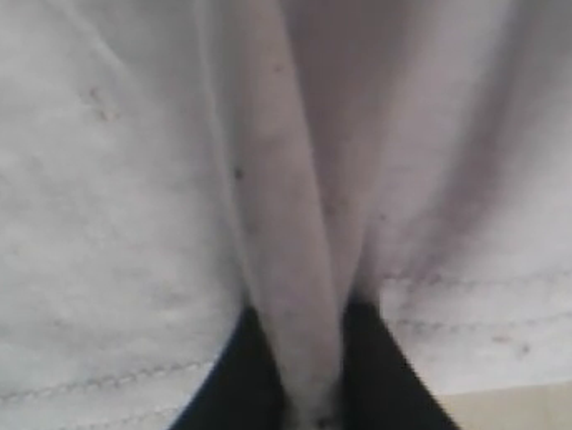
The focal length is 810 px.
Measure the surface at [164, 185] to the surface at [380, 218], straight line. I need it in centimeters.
3.1 centimeters
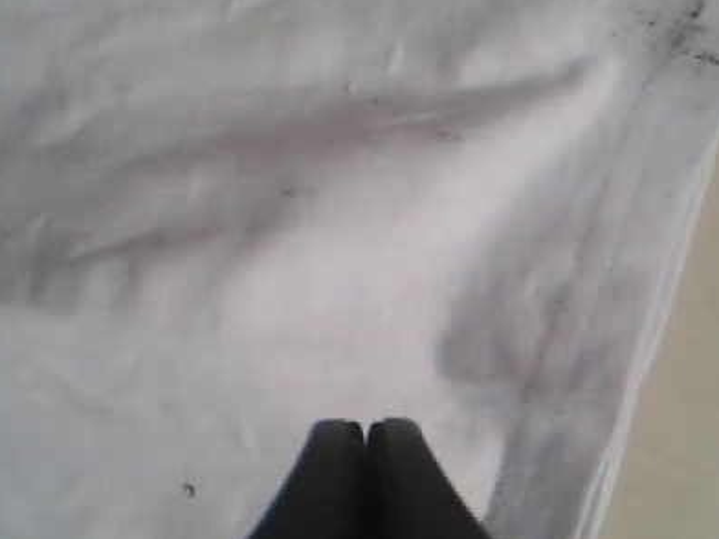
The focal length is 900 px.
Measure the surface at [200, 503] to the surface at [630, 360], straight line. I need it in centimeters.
10.6 centimeters
